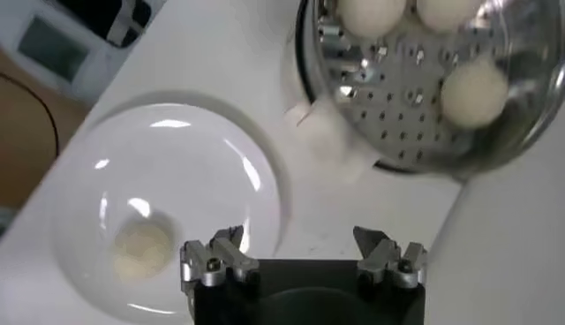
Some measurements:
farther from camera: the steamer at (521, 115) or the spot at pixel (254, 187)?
the spot at pixel (254, 187)
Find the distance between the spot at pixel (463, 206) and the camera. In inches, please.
20.6 in
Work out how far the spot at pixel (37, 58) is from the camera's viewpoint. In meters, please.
0.854 m
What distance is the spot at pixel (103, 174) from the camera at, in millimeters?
410 mm
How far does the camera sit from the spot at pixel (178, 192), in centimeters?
43.5 cm
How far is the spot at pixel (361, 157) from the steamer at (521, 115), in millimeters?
196 mm
